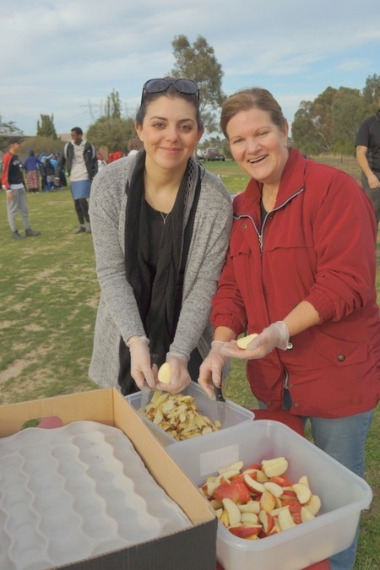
the knife located at (219, 404) depth: 202 cm.
camera depth of the white latex glove located at (260, 343): 178 cm.
the sunglasses on head distance to camera: 206 cm.
sensor-to-black scarf distance: 219 cm.
